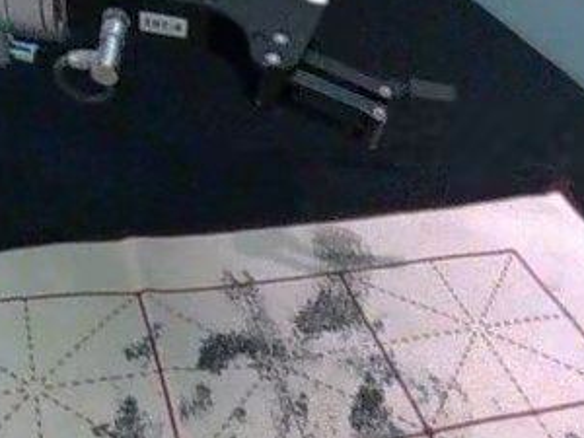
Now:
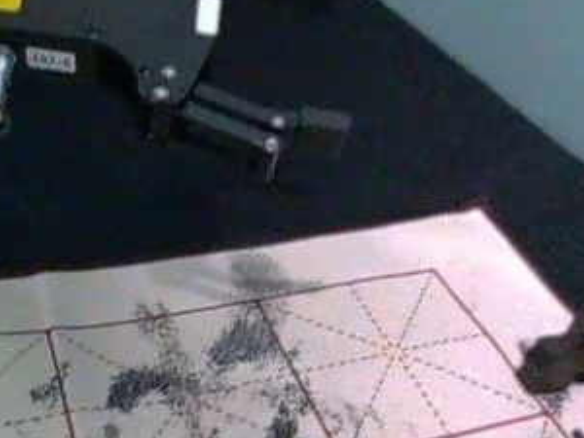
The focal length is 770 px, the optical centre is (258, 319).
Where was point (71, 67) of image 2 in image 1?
[182, 32]
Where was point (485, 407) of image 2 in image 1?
[568, 386]
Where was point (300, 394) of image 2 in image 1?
[385, 364]
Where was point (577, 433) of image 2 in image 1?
out of view
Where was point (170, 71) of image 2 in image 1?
[281, 37]
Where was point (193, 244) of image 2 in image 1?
[276, 216]
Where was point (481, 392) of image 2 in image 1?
[564, 371]
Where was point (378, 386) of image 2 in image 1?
[462, 360]
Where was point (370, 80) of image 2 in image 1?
[446, 62]
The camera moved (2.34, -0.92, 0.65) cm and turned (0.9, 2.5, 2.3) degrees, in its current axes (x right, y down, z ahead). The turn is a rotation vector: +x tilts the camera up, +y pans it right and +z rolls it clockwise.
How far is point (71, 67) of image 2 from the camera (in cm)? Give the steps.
In image 1: (182, 32)
Lens distortion: small
Without the rotation = (182, 32) rotated by (-0.9, -2.5, -2.3) degrees = (137, 48)
Parallax in x = 137 − 71 = 66 px
Pixels from centre = 137 − 258 = -121 px
Depth = (focal length × move right − pixels from centre × move ahead) / parallax = (770 × 2.34 − (-121) × 0.65) / 66 = (1801.8 − (-78.65)) / 66 = 1880.45 / 66 = 28.5 cm
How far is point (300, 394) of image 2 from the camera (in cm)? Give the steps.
In image 1: (385, 364)
Lens distortion: small
Without the rotation = (385, 364) rotated by (-0.9, -2.5, -2.3) degrees = (353, 371)
Parallax in x = 353 − 300 = 53 px
Pixels from centre = 353 − 258 = 95 px
Depth = (focal length × move right − pixels from centre × move ahead) / parallax = (770 × 2.34 − 95 × 0.65) / 53 = (1801.8 − 61.75) / 53 = 1740.05 / 53 = 32.8 cm
